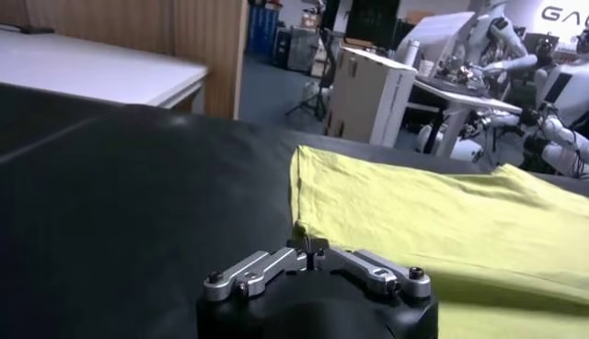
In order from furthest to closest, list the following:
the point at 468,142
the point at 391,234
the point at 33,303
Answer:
the point at 468,142 > the point at 391,234 > the point at 33,303

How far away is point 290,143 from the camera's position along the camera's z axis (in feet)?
1.644

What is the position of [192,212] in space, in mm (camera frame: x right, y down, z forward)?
(-101, 41, 299)

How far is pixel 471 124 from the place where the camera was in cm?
211.1

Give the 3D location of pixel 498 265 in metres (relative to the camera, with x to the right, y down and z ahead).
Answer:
(0.205, 0.096, 0.301)

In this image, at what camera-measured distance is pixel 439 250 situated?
1.018 feet

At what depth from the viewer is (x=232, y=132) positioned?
1.650 ft

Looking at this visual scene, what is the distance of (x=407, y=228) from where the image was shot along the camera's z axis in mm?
335

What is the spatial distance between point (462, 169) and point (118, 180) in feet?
1.765

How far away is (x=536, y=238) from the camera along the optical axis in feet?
1.202

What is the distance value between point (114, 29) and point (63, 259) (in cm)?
125.9

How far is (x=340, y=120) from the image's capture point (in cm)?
158.1

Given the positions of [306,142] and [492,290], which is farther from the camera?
[306,142]

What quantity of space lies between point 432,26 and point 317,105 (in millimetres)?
1469

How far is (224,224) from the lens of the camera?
0.960ft

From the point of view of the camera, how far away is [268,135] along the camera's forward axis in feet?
1.683

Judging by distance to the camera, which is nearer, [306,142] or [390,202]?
[390,202]

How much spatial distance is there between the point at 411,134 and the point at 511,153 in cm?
117.4

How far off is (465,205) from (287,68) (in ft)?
19.780

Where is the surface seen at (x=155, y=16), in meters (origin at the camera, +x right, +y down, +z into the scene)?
(-0.552, -0.609, 1.185)

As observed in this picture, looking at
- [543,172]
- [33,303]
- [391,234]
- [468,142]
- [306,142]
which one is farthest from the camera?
[468,142]

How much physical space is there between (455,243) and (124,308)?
0.314 m

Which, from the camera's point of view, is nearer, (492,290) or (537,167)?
(492,290)
